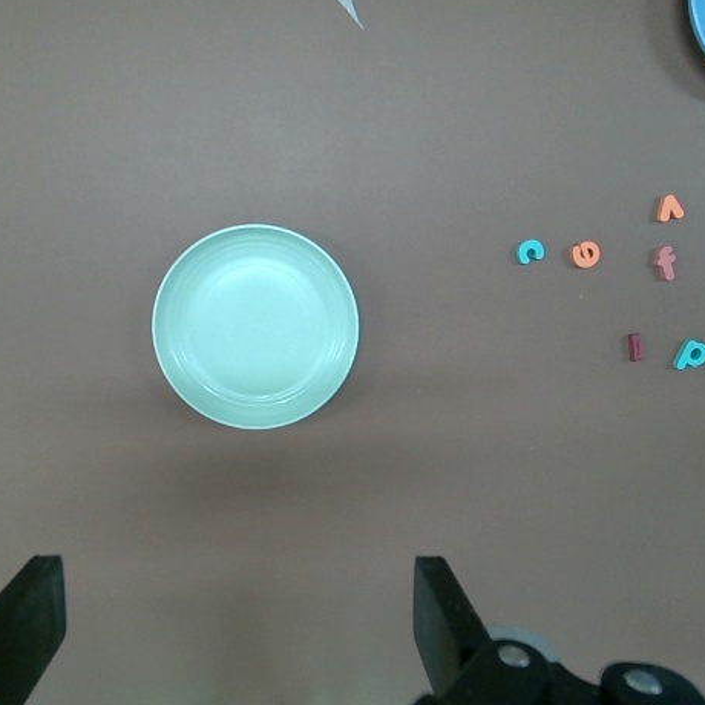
In the camera's picture, would you move the gripper up or down to point at the green plate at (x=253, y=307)? Up
How far past the fingertips, in the pointing direction, is the green plate? Give it in m. 0.426 m
